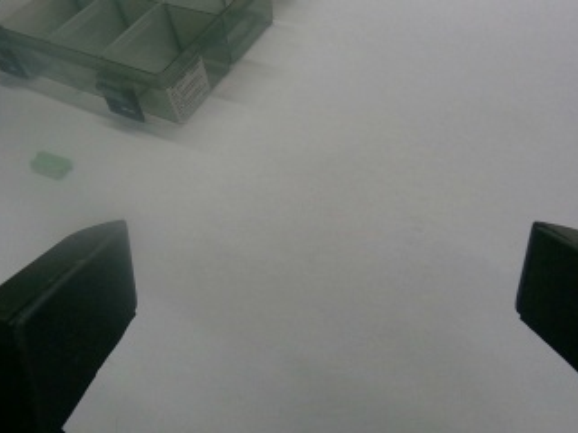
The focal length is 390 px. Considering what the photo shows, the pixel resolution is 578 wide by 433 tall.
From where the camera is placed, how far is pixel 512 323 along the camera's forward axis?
172 mm

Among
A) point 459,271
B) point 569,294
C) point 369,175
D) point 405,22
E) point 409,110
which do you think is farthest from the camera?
point 405,22

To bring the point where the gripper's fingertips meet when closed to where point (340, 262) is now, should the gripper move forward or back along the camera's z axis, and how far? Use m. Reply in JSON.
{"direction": "forward", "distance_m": 0.082}

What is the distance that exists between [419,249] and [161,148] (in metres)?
0.165

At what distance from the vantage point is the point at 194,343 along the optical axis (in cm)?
17.9

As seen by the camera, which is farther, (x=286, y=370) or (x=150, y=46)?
(x=150, y=46)

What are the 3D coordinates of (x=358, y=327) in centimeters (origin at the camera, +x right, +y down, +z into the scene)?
(3.1, 5.0, 17.7)

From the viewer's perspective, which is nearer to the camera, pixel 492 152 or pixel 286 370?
pixel 286 370

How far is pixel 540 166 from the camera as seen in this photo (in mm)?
215

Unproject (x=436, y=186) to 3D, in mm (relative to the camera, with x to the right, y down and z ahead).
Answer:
(80, -16, 214)

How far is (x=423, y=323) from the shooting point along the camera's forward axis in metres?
0.175

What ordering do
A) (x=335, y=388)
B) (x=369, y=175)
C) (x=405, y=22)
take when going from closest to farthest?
(x=335, y=388)
(x=369, y=175)
(x=405, y=22)

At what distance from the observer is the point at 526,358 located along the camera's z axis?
0.537 feet

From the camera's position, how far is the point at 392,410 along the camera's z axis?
158 millimetres

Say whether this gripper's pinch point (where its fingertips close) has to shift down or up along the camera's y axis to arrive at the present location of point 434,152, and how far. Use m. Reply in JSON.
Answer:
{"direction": "up", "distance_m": 0.043}

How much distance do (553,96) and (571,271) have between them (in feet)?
0.713

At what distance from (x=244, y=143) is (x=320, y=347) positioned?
0.130 m

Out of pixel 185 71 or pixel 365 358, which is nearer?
pixel 365 358

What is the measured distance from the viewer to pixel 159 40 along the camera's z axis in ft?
0.881

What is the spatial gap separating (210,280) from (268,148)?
0.290ft

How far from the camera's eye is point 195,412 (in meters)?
0.164

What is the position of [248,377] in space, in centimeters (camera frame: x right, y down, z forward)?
(-1.8, 7.0, 16.9)

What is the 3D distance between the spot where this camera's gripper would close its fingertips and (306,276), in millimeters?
83

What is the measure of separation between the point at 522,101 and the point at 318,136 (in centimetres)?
12.8

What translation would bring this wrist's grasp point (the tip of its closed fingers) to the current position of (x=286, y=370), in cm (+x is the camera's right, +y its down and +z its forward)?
(-0.9, 6.0, 5.7)

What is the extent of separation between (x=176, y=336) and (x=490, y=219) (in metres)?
0.165

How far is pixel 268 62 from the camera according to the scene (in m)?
0.283
